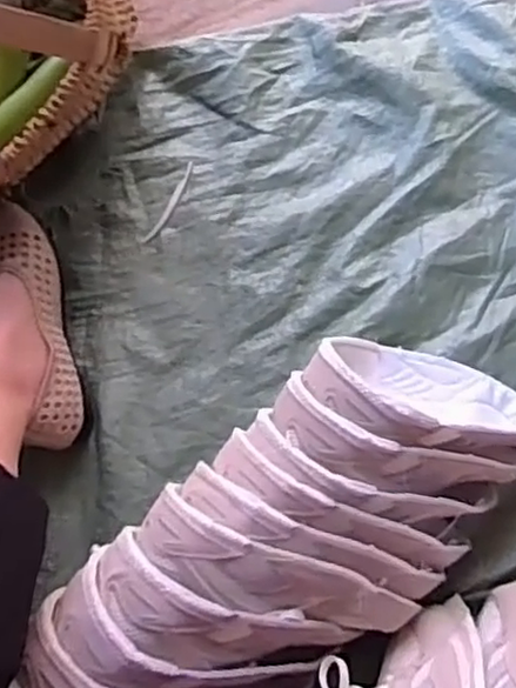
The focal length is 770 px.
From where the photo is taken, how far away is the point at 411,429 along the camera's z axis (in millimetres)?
618

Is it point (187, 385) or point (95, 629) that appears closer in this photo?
point (95, 629)

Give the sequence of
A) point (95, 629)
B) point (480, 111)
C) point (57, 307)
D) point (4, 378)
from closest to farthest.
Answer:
point (95, 629)
point (4, 378)
point (57, 307)
point (480, 111)

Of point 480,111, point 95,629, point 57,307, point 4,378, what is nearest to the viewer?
point 95,629

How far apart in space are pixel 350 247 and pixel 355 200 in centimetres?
5.5

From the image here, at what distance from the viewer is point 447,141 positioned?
2.692ft

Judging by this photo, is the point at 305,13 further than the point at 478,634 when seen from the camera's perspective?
Yes

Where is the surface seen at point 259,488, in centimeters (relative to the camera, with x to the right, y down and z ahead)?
(0.2, 11.2, 61.6)

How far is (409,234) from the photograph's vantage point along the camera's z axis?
2.629ft

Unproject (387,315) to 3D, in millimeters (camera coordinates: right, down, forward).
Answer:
(131, -29, 772)

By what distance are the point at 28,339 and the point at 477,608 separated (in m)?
0.46

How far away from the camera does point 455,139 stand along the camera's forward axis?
0.82 m

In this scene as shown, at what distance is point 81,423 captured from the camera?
0.73m

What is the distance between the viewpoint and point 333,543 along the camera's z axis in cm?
59.8

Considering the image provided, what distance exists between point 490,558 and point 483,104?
1.595 feet

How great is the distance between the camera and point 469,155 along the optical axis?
0.82 m

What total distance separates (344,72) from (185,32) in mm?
207

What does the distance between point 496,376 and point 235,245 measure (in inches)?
11.78

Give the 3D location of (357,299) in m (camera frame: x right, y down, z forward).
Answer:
(0.103, -0.046, 0.783)

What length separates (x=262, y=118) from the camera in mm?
845

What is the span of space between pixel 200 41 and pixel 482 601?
0.65 meters

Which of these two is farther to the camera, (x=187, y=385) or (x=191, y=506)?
(x=187, y=385)

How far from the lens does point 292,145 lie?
33.00 inches
